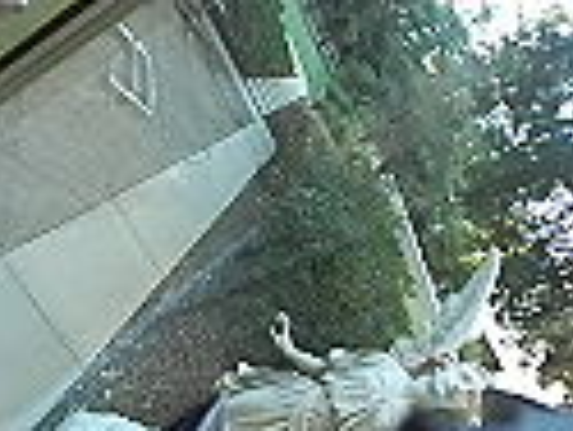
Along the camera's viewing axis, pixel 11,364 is 106.4 centimetres out.
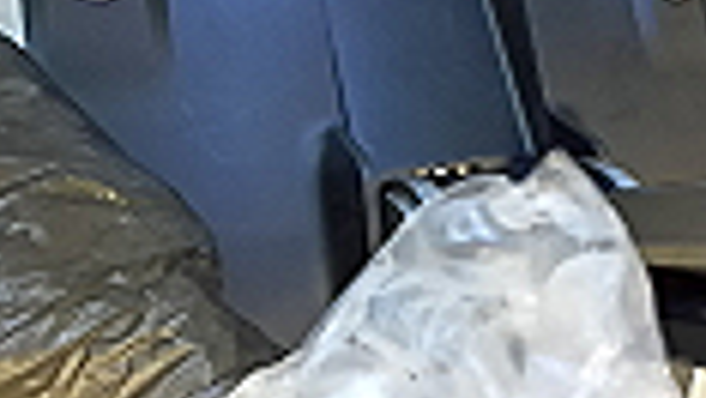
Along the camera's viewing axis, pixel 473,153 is 51.7 centimetres out.
